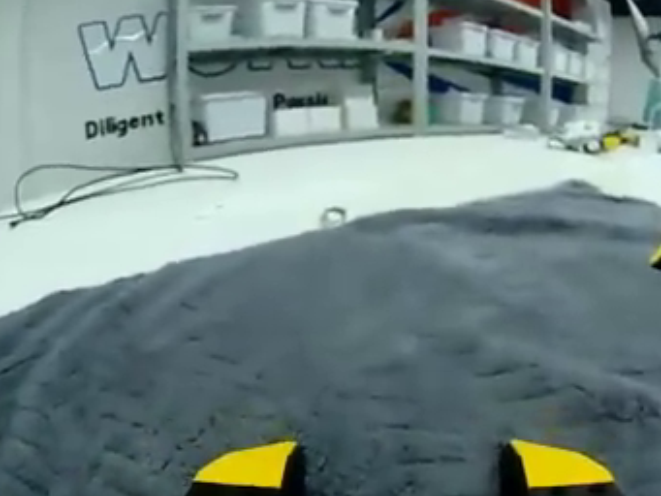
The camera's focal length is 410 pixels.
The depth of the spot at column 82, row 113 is 216.2 cm.
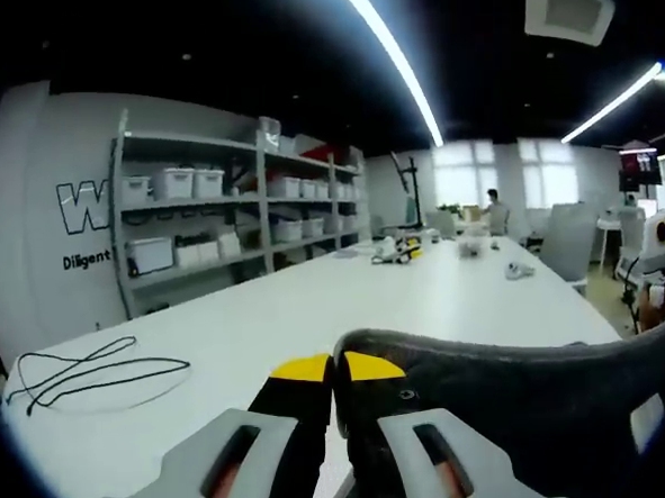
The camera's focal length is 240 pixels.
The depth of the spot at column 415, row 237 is 145.0 cm.
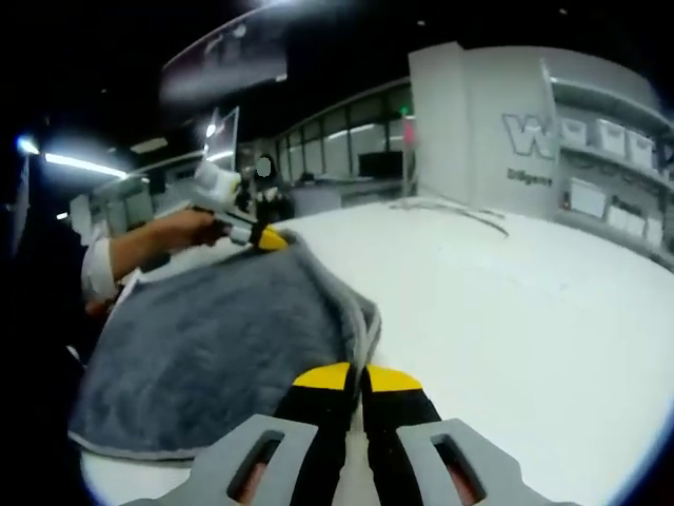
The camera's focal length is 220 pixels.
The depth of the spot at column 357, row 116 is 357.2 cm.
